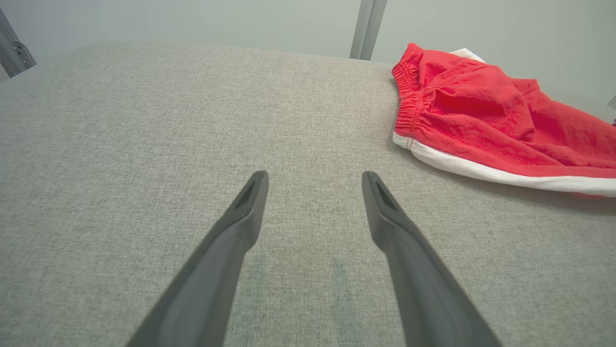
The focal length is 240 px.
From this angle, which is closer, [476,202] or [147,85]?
[476,202]

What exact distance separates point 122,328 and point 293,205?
10.9 cm

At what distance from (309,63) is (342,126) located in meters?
0.15

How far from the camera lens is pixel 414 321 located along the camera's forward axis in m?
0.06

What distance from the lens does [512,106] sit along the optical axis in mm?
207

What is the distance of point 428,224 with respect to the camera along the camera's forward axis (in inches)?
6.38

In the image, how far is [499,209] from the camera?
0.587 feet

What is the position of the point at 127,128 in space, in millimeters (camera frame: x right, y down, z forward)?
(-149, -31, 190)

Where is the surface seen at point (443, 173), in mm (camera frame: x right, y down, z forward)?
(115, 6, 197)

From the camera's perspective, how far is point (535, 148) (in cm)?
20.2

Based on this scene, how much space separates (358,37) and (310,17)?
0.455 feet

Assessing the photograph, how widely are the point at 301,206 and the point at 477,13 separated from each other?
2.453 feet

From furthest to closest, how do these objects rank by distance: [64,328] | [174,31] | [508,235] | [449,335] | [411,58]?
[174,31] > [411,58] > [508,235] > [64,328] > [449,335]

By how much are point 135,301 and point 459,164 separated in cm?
23.4

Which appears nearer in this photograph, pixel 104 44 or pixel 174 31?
pixel 104 44

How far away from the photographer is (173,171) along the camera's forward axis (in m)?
0.17

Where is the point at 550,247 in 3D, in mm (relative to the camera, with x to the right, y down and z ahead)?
(178, 60, 163)

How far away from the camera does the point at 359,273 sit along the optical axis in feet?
0.45

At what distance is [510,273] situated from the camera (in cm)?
14.7

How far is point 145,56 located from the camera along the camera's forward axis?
0.943 feet

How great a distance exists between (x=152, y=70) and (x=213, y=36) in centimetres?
40.3

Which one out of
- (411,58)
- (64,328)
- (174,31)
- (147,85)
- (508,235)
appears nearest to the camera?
(64,328)

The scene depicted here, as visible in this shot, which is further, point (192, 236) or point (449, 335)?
point (192, 236)
